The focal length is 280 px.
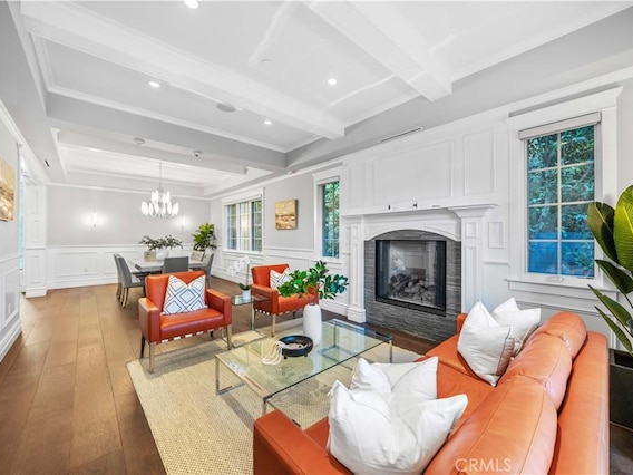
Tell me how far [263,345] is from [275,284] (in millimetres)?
1608

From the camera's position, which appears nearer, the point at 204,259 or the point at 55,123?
the point at 55,123

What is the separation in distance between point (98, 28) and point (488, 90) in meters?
3.18

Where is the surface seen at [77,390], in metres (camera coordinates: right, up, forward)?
(-1.93, -1.25, 2.41)

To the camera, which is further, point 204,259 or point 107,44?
point 204,259

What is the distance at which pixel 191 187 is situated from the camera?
8699 millimetres

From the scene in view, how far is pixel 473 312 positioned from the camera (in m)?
2.00

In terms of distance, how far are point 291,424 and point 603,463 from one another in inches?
37.2

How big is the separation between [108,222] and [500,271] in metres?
8.65

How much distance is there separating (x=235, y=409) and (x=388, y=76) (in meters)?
3.18

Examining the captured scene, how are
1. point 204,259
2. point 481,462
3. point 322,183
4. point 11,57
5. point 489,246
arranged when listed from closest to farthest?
point 481,462, point 11,57, point 489,246, point 322,183, point 204,259

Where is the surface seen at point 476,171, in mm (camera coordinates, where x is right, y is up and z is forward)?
(1708, 705, 2943)

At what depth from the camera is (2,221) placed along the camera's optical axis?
3.11 metres

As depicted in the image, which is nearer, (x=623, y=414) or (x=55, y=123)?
(x=623, y=414)

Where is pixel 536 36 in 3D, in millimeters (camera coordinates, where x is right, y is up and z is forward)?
(1746, 1590, 2167)

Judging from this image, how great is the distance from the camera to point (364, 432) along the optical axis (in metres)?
0.84

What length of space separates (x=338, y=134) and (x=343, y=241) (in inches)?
62.7

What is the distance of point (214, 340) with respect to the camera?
342cm

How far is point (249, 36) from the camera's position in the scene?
2.24 m

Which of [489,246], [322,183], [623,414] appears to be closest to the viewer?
[623,414]

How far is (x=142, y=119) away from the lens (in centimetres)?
359

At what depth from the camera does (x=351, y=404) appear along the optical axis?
34.5 inches

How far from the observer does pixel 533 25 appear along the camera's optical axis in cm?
206
